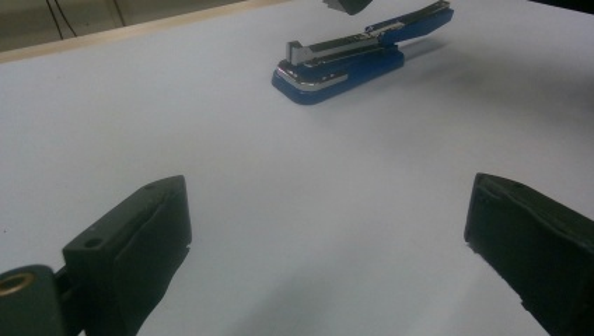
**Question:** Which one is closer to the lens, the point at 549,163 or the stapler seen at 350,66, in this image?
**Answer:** the point at 549,163

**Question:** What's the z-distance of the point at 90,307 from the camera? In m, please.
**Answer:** approx. 0.058 m

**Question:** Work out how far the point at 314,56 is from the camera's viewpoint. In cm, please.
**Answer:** approx. 25.4 cm

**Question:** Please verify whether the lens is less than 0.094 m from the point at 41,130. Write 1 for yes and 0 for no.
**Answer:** 0

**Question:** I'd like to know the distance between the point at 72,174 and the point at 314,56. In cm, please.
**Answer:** approx. 19.7 cm

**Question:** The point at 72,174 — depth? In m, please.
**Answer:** approx. 0.196 m

